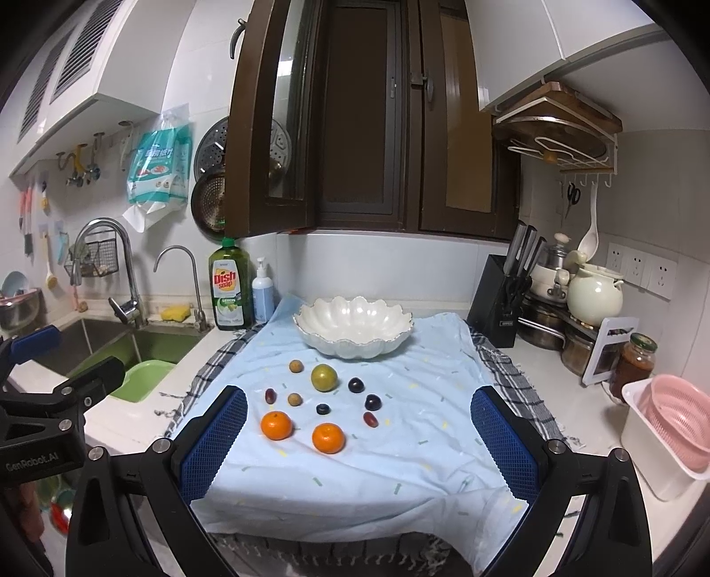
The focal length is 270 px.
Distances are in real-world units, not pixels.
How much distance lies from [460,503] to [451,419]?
17.2 cm

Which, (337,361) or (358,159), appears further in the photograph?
(358,159)

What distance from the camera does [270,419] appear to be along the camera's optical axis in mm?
351

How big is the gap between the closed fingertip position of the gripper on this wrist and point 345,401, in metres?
0.34

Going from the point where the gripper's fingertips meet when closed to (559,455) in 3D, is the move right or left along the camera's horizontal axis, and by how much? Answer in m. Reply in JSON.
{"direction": "right", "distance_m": 0.059}

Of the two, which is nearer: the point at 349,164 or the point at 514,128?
the point at 514,128

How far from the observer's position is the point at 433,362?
1.902ft

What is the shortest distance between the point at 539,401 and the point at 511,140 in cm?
63.0

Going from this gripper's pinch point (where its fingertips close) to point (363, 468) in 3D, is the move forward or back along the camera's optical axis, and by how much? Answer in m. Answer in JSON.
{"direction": "forward", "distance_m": 0.178}

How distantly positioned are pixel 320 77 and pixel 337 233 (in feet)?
1.74

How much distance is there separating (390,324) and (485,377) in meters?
0.29

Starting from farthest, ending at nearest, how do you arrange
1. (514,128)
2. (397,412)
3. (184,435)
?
(514,128) > (397,412) > (184,435)

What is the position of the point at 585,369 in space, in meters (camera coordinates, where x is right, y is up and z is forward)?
(0.509, -0.143, 0.444)

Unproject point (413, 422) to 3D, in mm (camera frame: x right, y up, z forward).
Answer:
(86, -182, 395)

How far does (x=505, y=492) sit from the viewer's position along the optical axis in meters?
0.23

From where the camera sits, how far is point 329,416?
408 millimetres

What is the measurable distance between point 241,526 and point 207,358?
1.379 feet

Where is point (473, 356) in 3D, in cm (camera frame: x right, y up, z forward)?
(25.3, -11.2, 56.1)

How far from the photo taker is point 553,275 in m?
0.60

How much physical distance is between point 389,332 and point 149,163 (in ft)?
2.89

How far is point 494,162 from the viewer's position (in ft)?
2.40

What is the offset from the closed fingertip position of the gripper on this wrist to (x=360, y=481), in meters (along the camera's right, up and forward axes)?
(0.001, -0.179, 0.157)

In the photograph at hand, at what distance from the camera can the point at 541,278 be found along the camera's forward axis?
2.051 feet

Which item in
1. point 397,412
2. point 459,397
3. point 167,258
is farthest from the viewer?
point 167,258

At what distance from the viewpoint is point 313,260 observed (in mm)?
755

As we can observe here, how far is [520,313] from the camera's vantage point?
63.0 cm

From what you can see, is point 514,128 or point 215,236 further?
point 215,236
